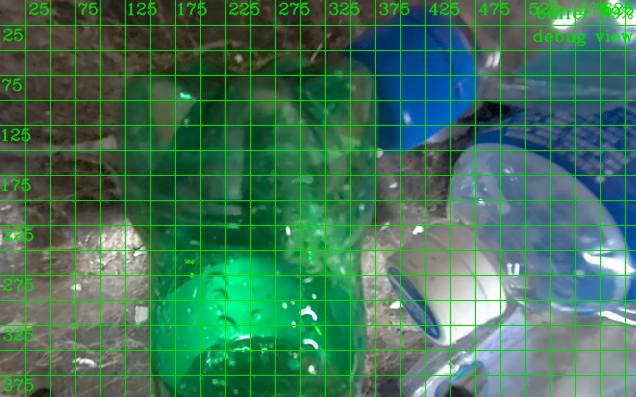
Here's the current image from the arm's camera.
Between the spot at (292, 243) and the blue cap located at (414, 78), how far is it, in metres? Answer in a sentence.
It comes to 0.045 meters.

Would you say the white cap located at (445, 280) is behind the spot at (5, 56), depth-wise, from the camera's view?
yes

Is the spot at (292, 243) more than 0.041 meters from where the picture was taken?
yes

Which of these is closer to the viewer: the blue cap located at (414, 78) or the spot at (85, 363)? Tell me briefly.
the blue cap located at (414, 78)

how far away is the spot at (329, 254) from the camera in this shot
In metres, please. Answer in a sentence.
That's 0.089 meters.

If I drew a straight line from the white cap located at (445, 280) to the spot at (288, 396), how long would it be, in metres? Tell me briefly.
roughly 0.058 meters

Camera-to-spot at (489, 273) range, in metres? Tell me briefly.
0.123 meters from the camera.

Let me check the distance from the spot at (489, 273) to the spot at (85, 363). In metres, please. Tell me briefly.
roughly 0.134 meters

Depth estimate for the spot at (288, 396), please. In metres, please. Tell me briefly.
Somewhere near 0.088 meters.

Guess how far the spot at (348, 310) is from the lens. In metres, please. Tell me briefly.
0.097 meters, roughly.

